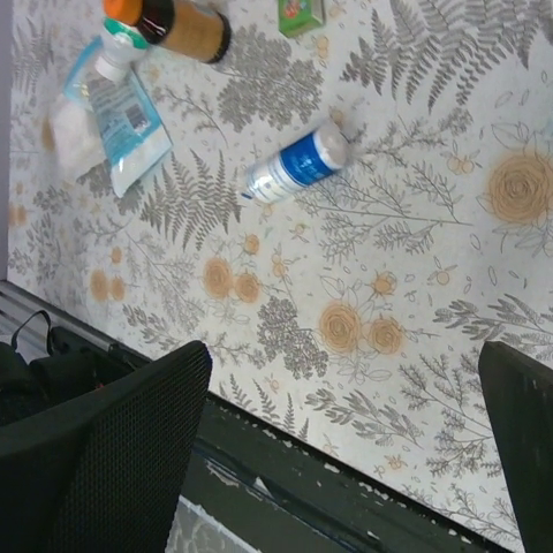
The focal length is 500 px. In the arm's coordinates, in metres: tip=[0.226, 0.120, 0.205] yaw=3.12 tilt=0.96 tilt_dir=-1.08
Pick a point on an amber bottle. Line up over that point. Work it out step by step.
Amber bottle: pixel (179, 25)
Where the gripper would land: (531, 291)
Error right in the image ≈ -0.267 m
Error up in the image ≈ 0.207 m
Image right, in the arm's axes = (cos(yaw), sin(yaw)) = (cos(3.12), sin(3.12)) = (-1.000, 0.022)
Image up, in the arm's axes = (-sin(yaw), cos(yaw)) = (-0.022, -1.000)
Move = error right × image right + error up × image up = -0.267 × (-1.000, 0.022) + 0.207 × (-0.022, -1.000) = (0.262, -0.213) m
Goal = tip + move = (0.226, 0.120) + (0.262, -0.213) = (0.488, -0.093) m
Length of the move = √(0.262² + (-0.213)²) = 0.338 m
Lined up to begin with (within 0.02 m)? 0.338 ≥ 0.02, so no
